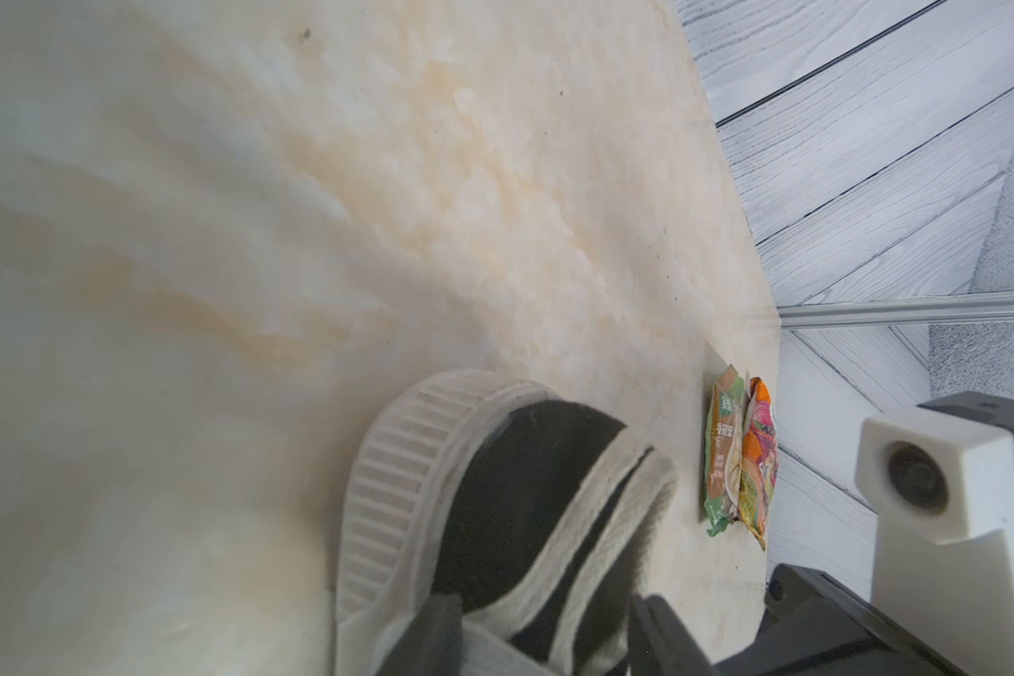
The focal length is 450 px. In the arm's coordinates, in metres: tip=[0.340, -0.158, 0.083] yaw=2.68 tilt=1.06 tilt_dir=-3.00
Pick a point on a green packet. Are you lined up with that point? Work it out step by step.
Green packet: pixel (722, 456)
Where the gripper would land, going straight down: (464, 583)
Gap right in the image ≈ 0.381 m
Gap up in the image ≈ -0.029 m (as if seen from straight overhead; perspective puts the point's pixel above the landing spot)
Image right, in the arm's axes = (cos(yaw), sin(yaw)) = (cos(2.68), sin(2.68)) = (-0.895, 0.445)
Image up, in the arm's axes = (-sin(yaw), cos(yaw)) = (-0.445, -0.895)
Move = gap right × image right + gap up × image up = 0.381 × (-0.895, 0.445) + (-0.029) × (-0.445, -0.895) = (-0.328, 0.196) m
Target = tip + move = (0.340, -0.158) + (-0.328, 0.196) = (0.012, 0.038) m
Distance to move = √((-0.328)² + 0.196²) = 0.382 m
Lined up (within 0.02 m)? 0.382 ≥ 0.02, so no
